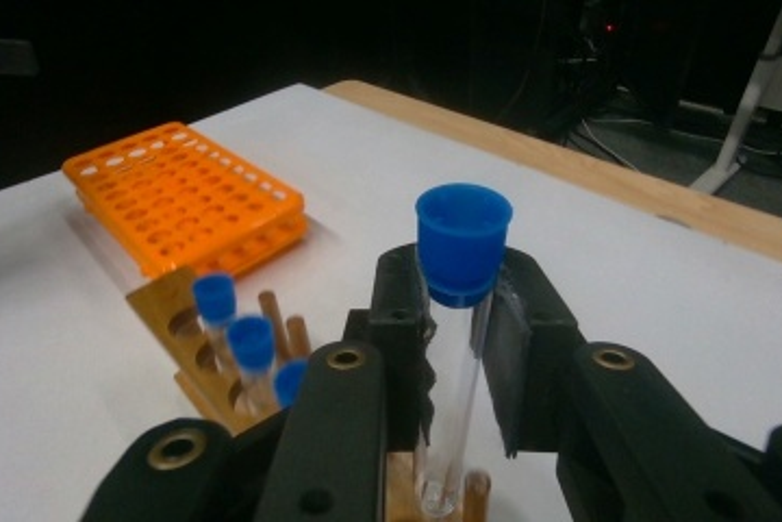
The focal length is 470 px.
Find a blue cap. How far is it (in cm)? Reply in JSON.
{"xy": [465, 212], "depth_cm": 7.2}
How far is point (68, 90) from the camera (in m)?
0.915
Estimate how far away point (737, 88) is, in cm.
182.3
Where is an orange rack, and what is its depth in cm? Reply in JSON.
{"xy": [196, 212], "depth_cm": 37.6}
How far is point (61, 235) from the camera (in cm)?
44.1
